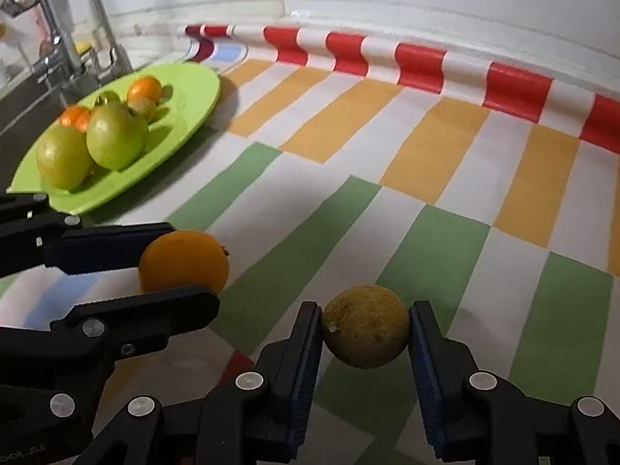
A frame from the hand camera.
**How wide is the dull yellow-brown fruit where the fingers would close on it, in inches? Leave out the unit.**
1.1

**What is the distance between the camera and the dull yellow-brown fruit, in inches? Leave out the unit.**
4.1

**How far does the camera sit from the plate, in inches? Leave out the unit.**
10.9

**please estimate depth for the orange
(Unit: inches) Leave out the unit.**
4.6

